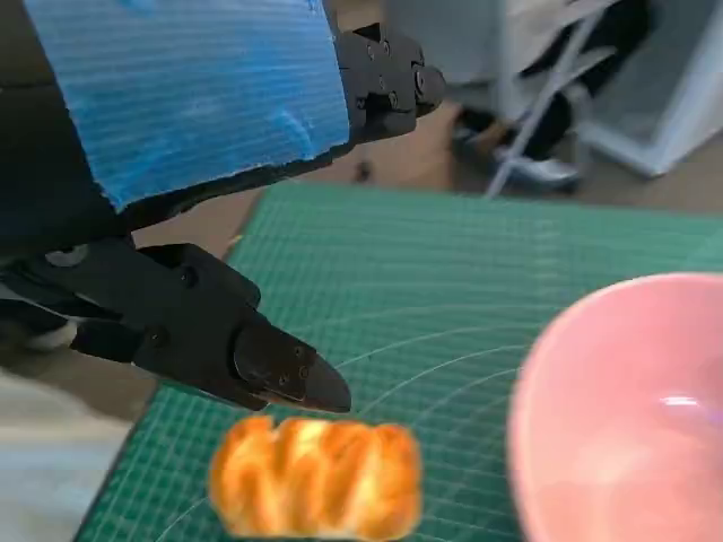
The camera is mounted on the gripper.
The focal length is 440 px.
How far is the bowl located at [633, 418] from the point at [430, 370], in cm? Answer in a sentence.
A straight line from the bowl located at [633, 418] to the point at [430, 370] would be 12.4 cm long.

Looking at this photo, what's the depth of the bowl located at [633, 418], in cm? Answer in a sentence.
The camera sees the bowl located at [633, 418] at a depth of 26.0 cm.

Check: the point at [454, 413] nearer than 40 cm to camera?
Yes

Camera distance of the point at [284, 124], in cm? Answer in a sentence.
The range from the camera to the point at [284, 124] is 6.7 cm.

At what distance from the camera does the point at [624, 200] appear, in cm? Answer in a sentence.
From the viewpoint of this photo, the point at [624, 200] is 119.5 cm away.

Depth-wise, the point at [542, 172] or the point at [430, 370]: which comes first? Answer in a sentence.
Out of the point at [542, 172] and the point at [430, 370], closest to the camera is the point at [430, 370].

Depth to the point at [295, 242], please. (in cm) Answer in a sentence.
From the look of it, the point at [295, 242] is 39.8 cm from the camera.

